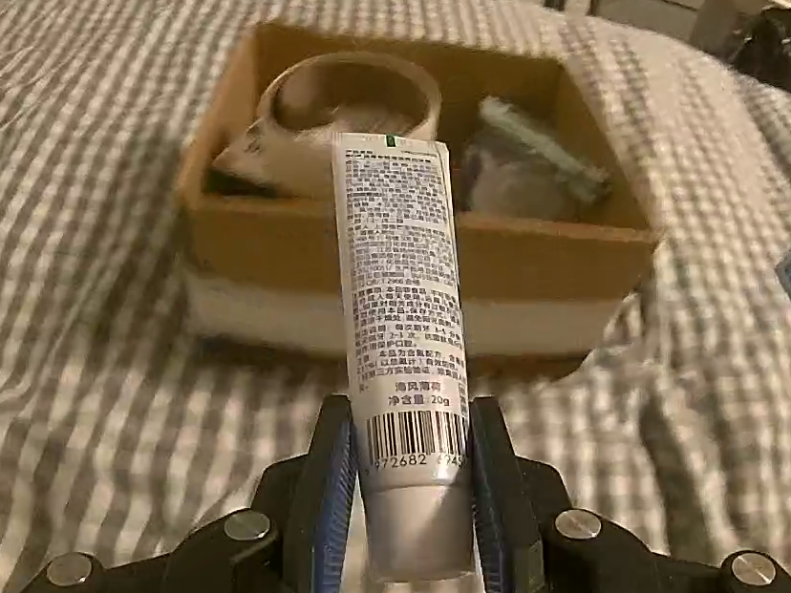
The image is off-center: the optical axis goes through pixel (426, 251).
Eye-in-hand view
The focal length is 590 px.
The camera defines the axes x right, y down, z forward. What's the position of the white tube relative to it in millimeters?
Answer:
(0, 18, 113)
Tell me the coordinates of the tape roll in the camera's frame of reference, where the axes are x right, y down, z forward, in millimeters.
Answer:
(-25, -85, 284)
